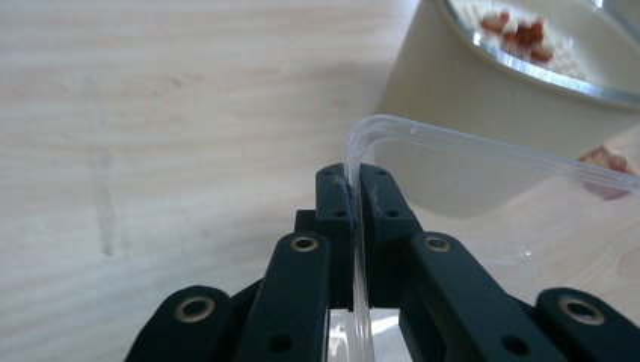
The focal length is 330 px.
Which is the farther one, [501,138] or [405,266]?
[501,138]

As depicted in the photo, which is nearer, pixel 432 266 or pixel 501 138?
pixel 432 266

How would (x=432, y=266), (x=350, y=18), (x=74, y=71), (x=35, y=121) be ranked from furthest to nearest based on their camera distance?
(x=350, y=18) → (x=74, y=71) → (x=35, y=121) → (x=432, y=266)

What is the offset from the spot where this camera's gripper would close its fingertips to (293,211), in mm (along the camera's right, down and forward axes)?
(-28, 15, 119)

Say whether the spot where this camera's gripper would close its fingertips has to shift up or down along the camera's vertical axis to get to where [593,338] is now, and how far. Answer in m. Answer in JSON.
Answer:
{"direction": "down", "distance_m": 0.017}

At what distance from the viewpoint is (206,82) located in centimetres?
28.0

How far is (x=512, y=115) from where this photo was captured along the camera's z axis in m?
0.17

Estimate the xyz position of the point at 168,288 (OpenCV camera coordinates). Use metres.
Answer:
(-0.086, 0.062, 0.185)

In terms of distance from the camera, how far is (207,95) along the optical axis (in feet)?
0.89

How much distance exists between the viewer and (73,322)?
167mm

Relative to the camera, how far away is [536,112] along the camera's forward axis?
0.17m

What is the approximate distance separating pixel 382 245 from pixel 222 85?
247 mm

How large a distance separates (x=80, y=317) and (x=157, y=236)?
5.5 cm

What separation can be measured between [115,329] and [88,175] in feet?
0.34

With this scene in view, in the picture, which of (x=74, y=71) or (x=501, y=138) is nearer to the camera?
(x=501, y=138)

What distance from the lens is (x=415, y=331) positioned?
0.07 m

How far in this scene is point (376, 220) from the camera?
0.08 m

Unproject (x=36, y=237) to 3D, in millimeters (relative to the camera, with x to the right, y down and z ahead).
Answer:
(-161, 33, 185)

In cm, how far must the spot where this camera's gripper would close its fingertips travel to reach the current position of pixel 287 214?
12.2

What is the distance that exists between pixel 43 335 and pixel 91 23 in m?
0.26

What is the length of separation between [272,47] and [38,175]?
0.727ft

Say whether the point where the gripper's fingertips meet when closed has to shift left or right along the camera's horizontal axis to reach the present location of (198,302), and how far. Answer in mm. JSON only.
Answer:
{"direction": "left", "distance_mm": 32}

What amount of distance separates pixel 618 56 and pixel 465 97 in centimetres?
12.3

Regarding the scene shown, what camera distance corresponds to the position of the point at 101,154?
22.2cm

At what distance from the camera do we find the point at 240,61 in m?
0.30

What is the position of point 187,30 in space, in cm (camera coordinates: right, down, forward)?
(-12.6, -14.4, 31.2)

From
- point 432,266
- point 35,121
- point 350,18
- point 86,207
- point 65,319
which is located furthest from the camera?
point 350,18
